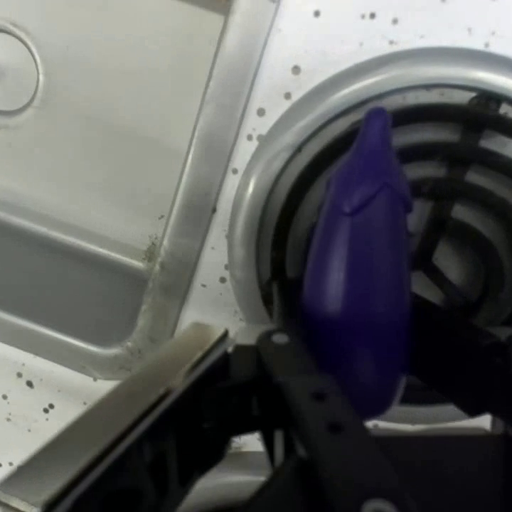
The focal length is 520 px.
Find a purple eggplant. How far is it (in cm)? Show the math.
Pixel: (358, 242)
Opposite edges: (306, 262), (409, 263)
Apparent size = √((409 - 306)² + (263 - 262)²) = 103 px
Actual size ≈ 2.7 cm
Distance from the camera = focal length × actual size / apparent size = 520 × 2.7 / 103 = 13.6 cm
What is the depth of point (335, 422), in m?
0.089
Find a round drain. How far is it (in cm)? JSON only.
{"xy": [1, 70], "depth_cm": 24.5}
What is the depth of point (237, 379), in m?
0.118
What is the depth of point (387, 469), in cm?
7.5
